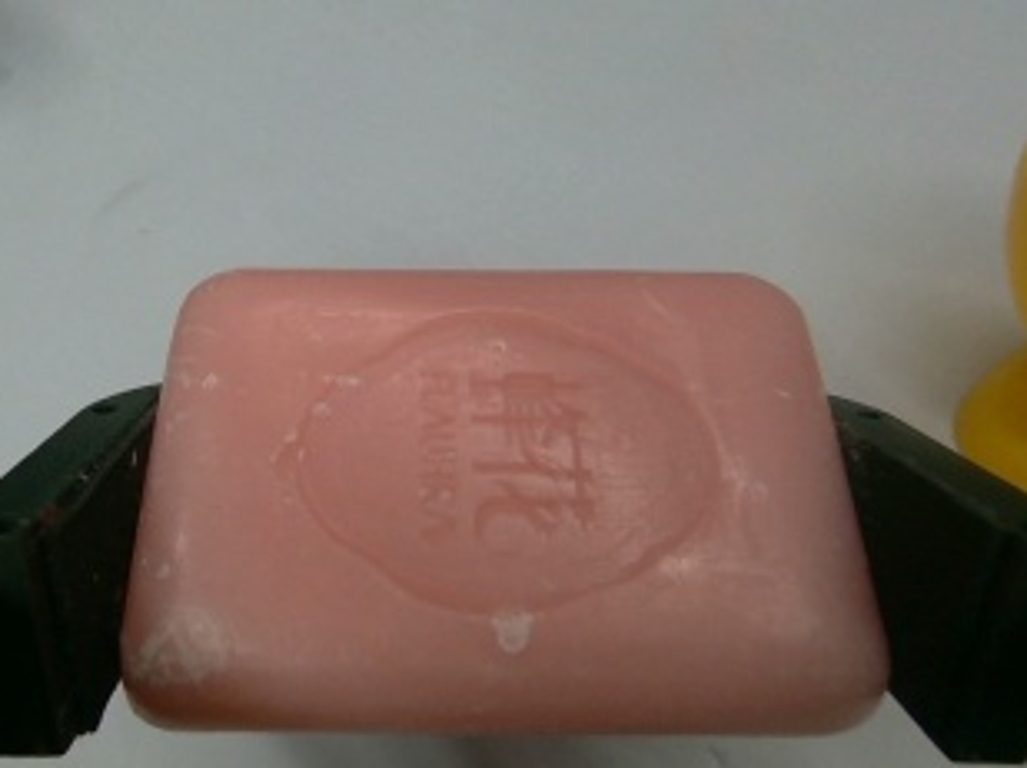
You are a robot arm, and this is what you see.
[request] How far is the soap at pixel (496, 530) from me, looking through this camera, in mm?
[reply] 71 millimetres
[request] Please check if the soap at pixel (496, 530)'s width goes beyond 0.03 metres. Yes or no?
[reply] yes
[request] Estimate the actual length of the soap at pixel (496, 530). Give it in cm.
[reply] 7.3 centimetres
